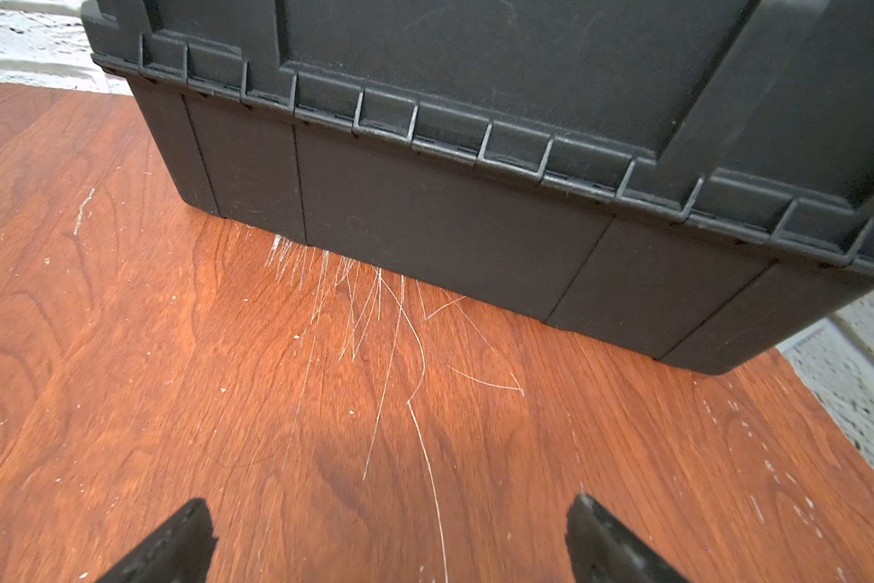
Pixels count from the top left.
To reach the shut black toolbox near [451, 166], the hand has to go right.
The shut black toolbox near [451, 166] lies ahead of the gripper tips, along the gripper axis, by 11.4 cm.
